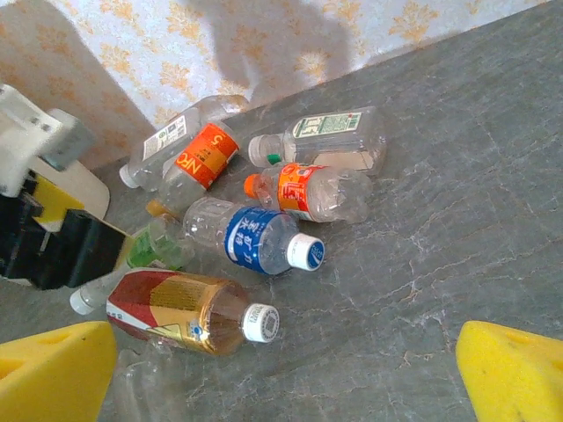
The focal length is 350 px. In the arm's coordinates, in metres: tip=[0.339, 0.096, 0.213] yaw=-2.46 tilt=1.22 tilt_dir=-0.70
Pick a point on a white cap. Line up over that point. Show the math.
White cap: at (260, 321)
Going straight down, the gripper lands: below the image
Offset right in the image ≈ -0.098 m
Offset up in the image ≈ 0.077 m
Image right, in the arm's axes = (cos(yaw), sin(yaw)) = (cos(-2.46), sin(-2.46)) = (-0.777, -0.630)
Image up, in the arm's axes = (-sin(yaw), cos(yaw)) = (0.630, -0.777)
Move = offset right * image right + offset up * image up = -0.098 * (-0.777, -0.630) + 0.077 * (0.630, -0.777) = (0.125, 0.002) m
Goal = tip + move = (0.339, 0.096) + (0.125, 0.002) = (0.464, 0.098) m
Distance to move = sqrt(0.125^2 + 0.002^2) = 0.125 m
Lined up before moving (within 0.02 m)? 0.125 >= 0.02, so no
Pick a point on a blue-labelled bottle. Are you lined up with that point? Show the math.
Blue-labelled bottle: at (259, 237)
Going straight down, the gripper lands: below the image
Offset right in the image ≈ -0.094 m
Offset up in the image ≈ 0.149 m
Image right, in the arm's axes = (cos(yaw), sin(yaw)) = (cos(-2.46), sin(-2.46)) = (-0.777, -0.630)
Image up, in the arm's axes = (-sin(yaw), cos(yaw)) = (0.630, -0.777)
Move = offset right * image right + offset up * image up = -0.094 * (-0.777, -0.630) + 0.149 * (0.630, -0.777) = (0.167, -0.057) m
Goal = tip + move = (0.339, 0.096) + (0.167, -0.057) = (0.506, 0.039) m
Distance to move = sqrt(0.167^2 + (-0.057)^2) = 0.176 m
Lined up (within 0.02 m)? 0.176 >= 0.02, so no
